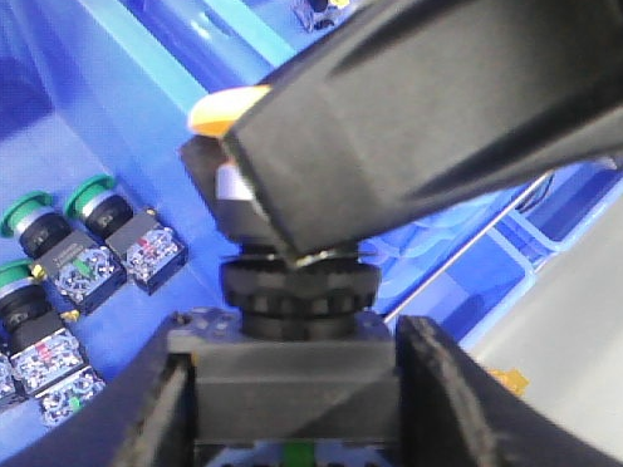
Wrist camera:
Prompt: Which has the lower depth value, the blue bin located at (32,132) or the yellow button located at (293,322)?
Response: The yellow button.

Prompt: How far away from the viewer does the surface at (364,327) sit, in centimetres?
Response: 9.2 centimetres.

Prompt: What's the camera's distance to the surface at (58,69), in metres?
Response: 0.375 metres.

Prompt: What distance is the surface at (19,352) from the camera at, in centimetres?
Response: 34.0 centimetres.

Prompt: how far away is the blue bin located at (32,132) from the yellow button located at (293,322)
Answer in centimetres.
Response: 40.5 centimetres.

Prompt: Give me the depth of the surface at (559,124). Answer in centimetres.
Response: 8.8 centimetres.

